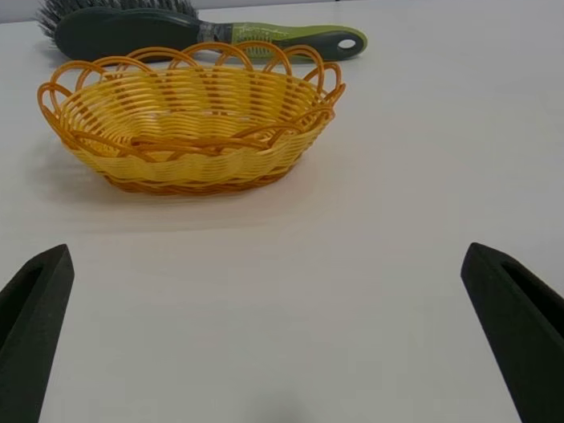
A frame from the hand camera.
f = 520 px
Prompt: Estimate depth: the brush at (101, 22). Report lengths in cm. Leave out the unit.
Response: 44.9

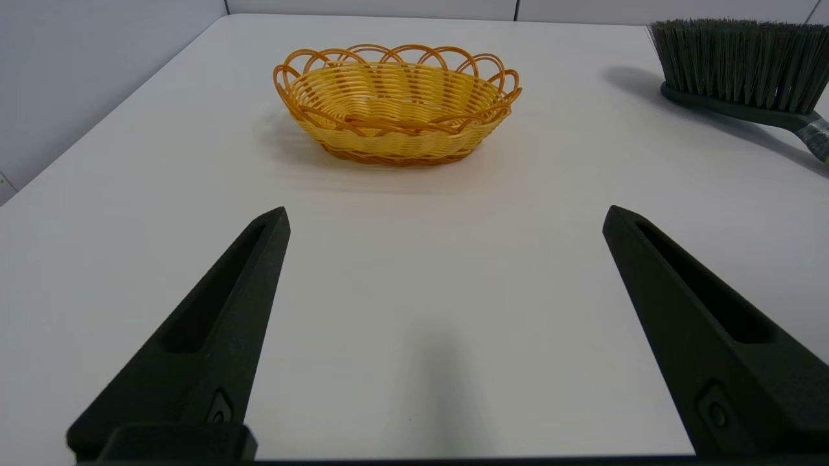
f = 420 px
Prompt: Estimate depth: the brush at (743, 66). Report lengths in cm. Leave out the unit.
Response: 34.6

